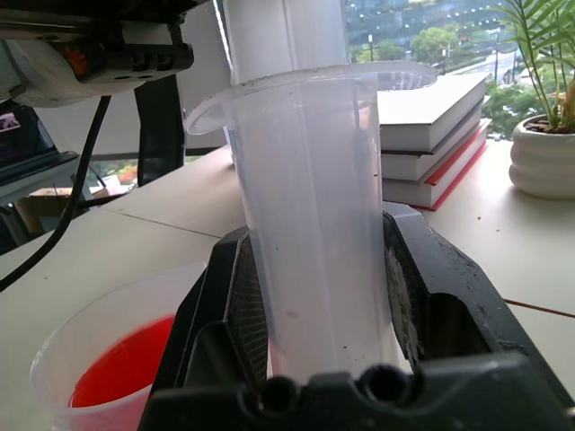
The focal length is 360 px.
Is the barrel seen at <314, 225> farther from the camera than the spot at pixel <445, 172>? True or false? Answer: False
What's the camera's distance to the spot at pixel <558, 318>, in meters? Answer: Approx. 0.222 meters
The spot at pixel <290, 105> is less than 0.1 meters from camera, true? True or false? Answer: True
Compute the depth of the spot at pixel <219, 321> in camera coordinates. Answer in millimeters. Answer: Approx. 63 millimeters
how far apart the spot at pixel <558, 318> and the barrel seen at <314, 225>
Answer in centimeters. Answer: Approx. 23.0 centimeters
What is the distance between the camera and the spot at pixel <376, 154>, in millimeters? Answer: Approx. 80 millimeters
